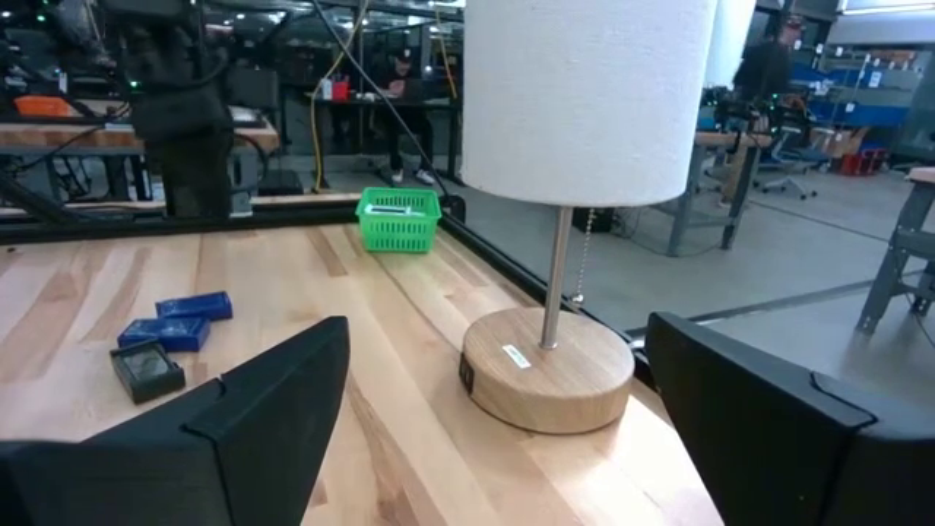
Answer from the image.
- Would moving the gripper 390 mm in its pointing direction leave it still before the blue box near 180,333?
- no
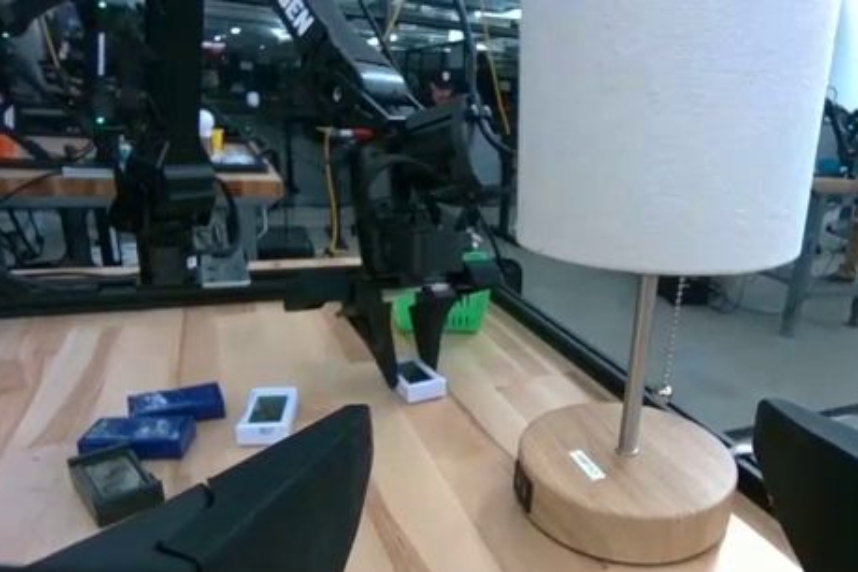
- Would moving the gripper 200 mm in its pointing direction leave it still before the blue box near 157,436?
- yes
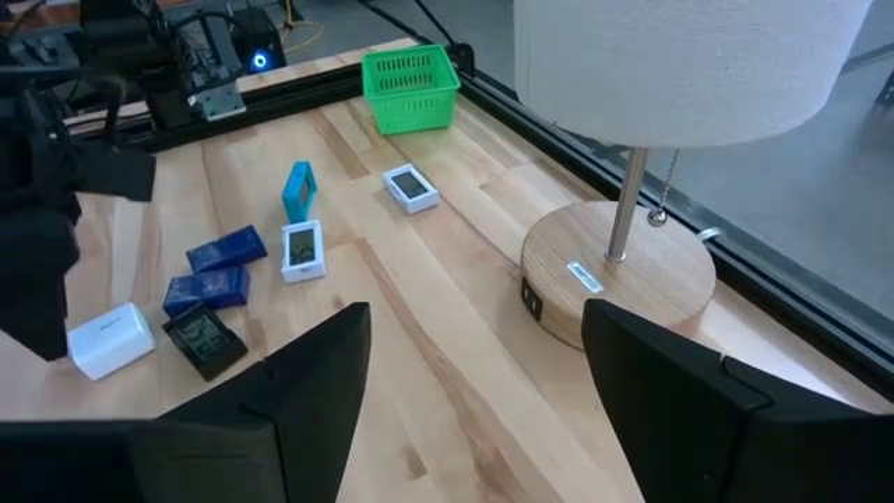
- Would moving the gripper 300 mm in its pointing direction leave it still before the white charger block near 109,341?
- no
